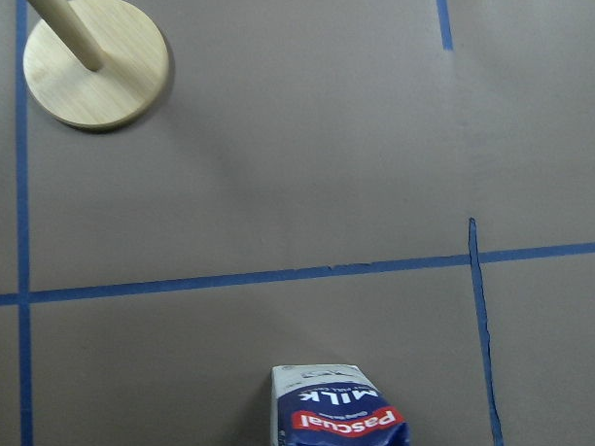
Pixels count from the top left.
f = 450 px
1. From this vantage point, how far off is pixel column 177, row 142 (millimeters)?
415
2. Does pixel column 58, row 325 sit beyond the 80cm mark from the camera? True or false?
false
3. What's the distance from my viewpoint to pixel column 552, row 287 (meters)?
0.418
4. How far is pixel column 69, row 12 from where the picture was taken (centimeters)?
33.5
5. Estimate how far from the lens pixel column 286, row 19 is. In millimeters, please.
436
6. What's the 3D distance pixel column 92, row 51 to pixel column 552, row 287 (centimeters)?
46.0
